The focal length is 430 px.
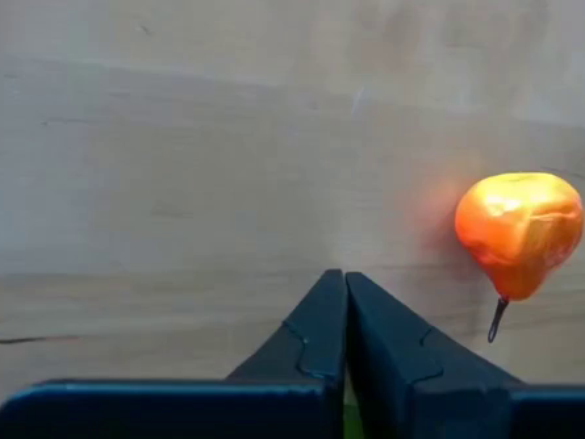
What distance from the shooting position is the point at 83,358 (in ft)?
0.321

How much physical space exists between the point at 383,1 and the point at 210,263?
0.281 ft

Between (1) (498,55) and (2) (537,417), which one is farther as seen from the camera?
(1) (498,55)

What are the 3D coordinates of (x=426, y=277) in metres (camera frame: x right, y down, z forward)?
(0.041, 0.018, 0.129)

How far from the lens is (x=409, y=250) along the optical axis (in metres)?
0.126

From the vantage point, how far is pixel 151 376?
4.08 inches

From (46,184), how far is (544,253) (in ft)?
0.398

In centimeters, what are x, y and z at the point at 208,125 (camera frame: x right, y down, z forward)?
(-2.0, -2.3, 10.4)

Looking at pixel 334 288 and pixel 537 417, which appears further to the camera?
pixel 334 288

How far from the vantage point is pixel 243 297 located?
0.110 m

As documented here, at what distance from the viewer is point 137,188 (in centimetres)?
9.9

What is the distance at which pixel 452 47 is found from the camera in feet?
0.414

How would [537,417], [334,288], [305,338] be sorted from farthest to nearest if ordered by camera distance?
[334,288] > [305,338] > [537,417]

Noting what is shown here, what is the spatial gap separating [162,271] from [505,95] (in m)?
0.116

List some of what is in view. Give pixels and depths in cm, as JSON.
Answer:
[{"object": "orange fruit", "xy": [518, 231], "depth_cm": 10.6}]

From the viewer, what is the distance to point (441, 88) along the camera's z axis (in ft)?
0.413

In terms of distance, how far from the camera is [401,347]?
0.066m

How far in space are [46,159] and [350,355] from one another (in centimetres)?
7.7
